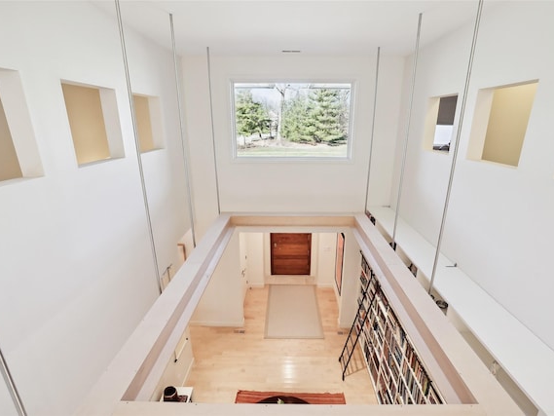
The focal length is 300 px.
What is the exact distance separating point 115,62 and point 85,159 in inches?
58.9

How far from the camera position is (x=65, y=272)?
91.9 inches

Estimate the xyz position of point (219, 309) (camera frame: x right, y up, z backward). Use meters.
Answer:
(-1.21, -2.14, -6.31)

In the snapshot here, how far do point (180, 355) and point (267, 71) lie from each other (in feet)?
15.8

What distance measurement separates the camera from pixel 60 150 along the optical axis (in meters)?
2.34

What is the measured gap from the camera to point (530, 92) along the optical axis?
9.80 ft

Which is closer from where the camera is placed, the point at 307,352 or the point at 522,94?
the point at 522,94

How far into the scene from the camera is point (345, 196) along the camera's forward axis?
17.2 ft

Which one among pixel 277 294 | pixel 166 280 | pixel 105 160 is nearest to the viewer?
pixel 105 160

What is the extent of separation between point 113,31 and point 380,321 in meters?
5.02

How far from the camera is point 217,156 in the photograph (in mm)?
5149

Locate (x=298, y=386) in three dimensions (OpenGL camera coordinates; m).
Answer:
(0.37, -3.03, -5.04)

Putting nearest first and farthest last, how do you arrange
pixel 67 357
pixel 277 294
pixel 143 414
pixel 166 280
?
1. pixel 143 414
2. pixel 67 357
3. pixel 166 280
4. pixel 277 294

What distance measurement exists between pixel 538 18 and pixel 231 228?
390 centimetres

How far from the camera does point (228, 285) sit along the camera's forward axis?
6.11 meters

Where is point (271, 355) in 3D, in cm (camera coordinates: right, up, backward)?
(-11, -281, -569)

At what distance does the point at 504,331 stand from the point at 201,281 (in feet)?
7.99

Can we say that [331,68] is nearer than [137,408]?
No

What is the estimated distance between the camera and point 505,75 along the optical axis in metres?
2.36

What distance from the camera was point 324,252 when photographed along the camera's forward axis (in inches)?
307

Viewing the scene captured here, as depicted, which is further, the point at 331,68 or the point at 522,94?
the point at 331,68

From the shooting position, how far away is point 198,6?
2.72 metres

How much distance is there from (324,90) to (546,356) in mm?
4385
